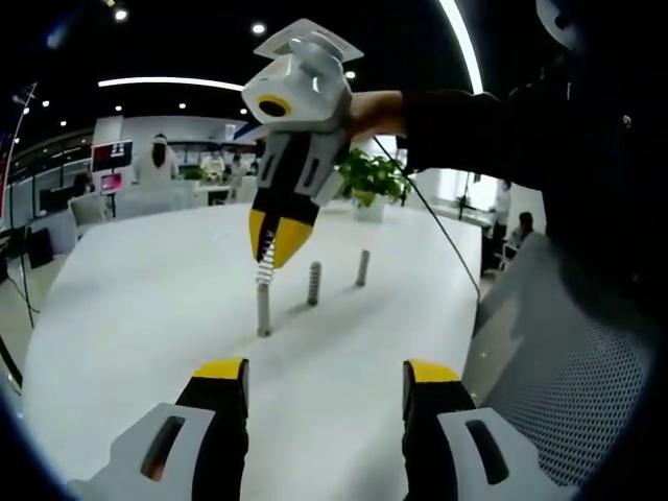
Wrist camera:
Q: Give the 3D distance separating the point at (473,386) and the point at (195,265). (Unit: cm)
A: 47.1 cm
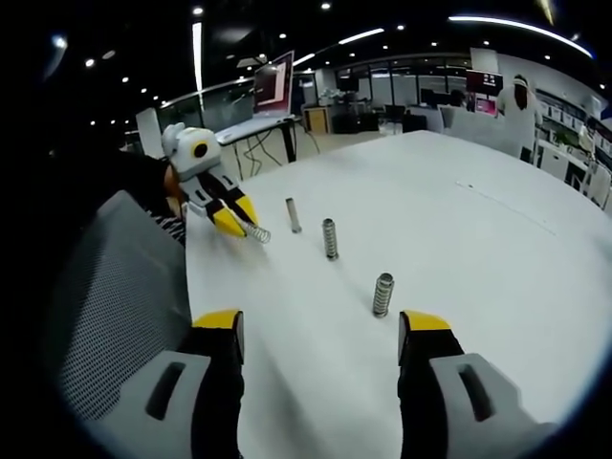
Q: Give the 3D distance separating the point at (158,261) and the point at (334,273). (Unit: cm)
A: 27.6 cm
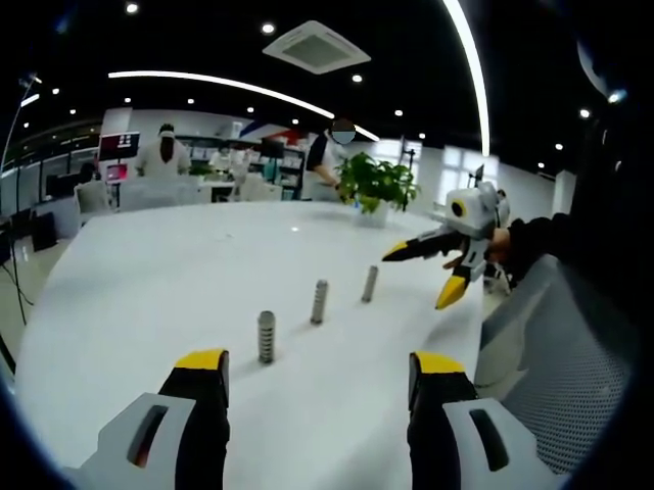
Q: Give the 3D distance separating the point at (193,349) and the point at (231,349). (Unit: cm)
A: 4.2 cm
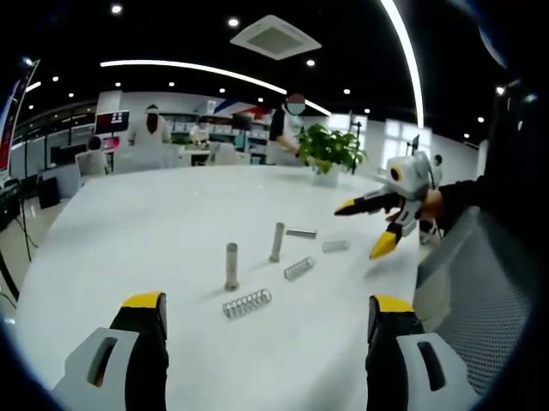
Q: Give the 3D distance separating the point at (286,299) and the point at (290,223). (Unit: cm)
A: 22.1 cm
